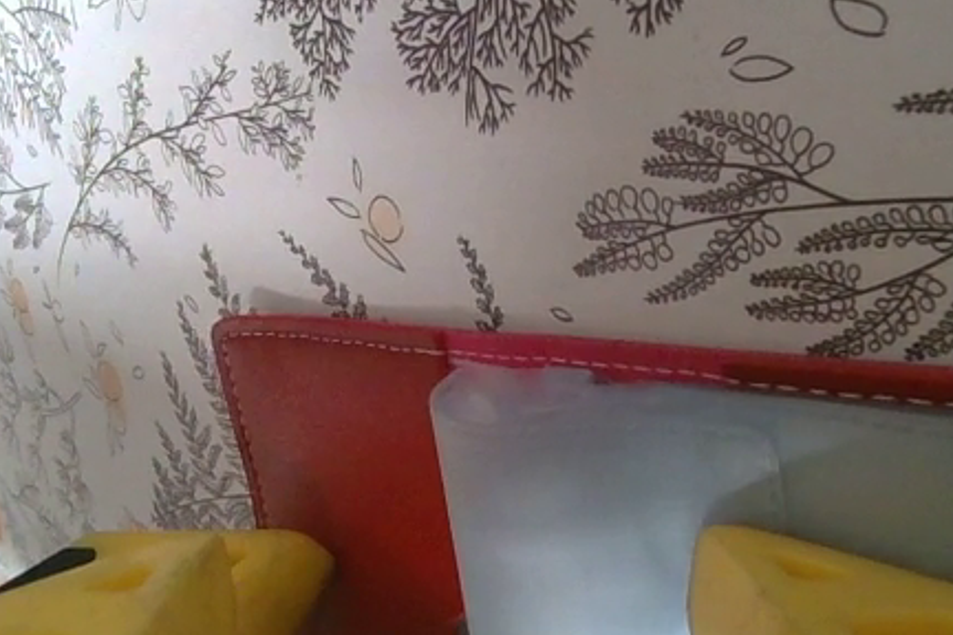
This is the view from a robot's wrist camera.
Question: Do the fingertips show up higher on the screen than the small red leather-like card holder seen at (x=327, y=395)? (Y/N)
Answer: N

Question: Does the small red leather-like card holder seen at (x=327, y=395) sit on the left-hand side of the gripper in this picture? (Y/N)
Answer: Y

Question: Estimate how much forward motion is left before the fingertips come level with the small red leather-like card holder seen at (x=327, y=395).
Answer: ~0.047 m

